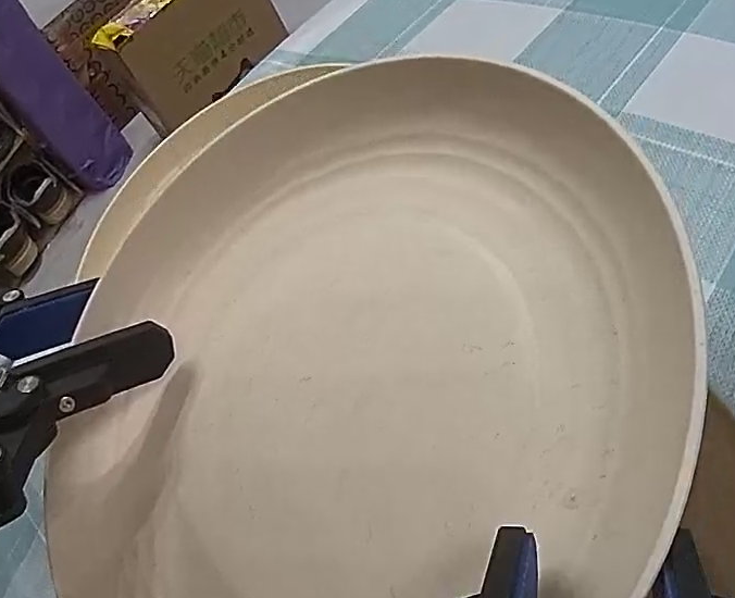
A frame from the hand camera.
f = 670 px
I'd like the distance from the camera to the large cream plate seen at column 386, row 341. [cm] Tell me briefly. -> Approximately 17.5 centimetres.
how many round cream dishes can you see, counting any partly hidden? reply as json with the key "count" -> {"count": 2}
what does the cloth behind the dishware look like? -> it's a checked cloth in teal and white.
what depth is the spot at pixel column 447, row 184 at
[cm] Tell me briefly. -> About 18.6 centimetres from the camera.
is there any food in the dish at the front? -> no, there's no food in it.
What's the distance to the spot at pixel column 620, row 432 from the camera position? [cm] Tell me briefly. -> I'd estimate 12.7 centimetres.
